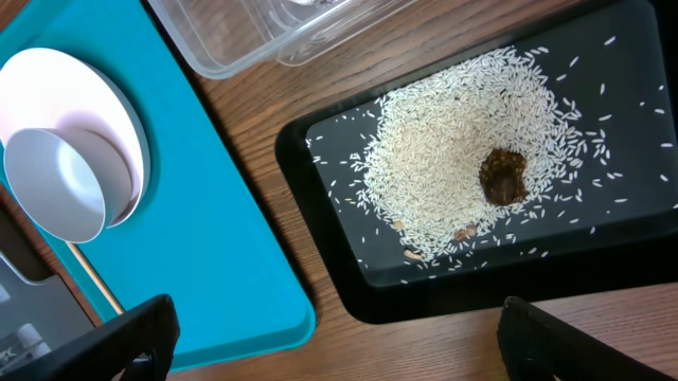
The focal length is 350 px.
| L/R of the black tray seen at <622, 257> w.r.t. gripper | right |
| fingertips → the small white cup | 0.417 metres |
| Vertical end effector aim correction toward the round white plate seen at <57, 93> (wrist cam) | up |
| fingertips → the teal tray seen at <194, 250> | 0.327 metres |
| L/R offset from the jaws to the round white plate | 0.288 metres left |
| fingertip approach distance the black tray seen at <622, 257> | 0.140 metres |
